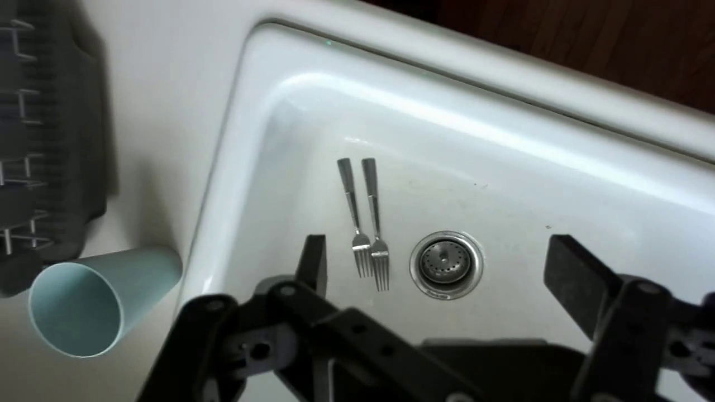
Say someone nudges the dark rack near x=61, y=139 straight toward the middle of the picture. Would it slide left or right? Right
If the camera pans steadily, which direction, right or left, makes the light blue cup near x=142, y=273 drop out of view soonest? Right
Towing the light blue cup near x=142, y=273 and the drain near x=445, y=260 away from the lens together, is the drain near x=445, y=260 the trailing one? No
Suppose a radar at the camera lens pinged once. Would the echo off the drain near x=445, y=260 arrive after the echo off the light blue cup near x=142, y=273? Yes
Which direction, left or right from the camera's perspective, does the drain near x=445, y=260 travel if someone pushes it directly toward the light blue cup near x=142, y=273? Left
